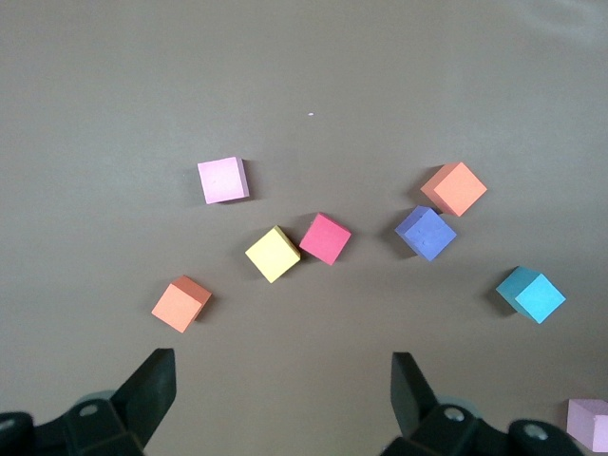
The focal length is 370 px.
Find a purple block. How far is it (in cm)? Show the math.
Location: (222, 176)
Edges: (201, 184), (245, 175)
Size in the image = sqrt((245 - 201)**2 + (184 - 175)**2) = 45 px
Real size ~ 6.8 cm
Depth = focal length * real size / size in the image = 370 * 6.8 / 45 = 55.9 cm
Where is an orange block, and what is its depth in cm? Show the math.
Location: (180, 304)
Edges: (168, 323), (195, 282)
Size in the image = sqrt((195 - 168)**2 + (323 - 282)**2) = 49 px
Real size ~ 7.9 cm
Depth = focal length * real size / size in the image = 370 * 7.9 / 49 = 59.7 cm
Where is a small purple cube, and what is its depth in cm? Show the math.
Location: (425, 232)
Edges: (409, 216), (442, 249)
Size in the image = sqrt((442 - 409)**2 + (249 - 216)**2) = 47 px
Real size ~ 7.5 cm
Depth = focal length * real size / size in the image = 370 * 7.5 / 47 = 59.0 cm
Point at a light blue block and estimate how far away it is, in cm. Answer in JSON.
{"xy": [526, 289], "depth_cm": 58.3}
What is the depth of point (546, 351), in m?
0.661
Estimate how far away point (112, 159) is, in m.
0.613
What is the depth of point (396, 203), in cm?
62.9
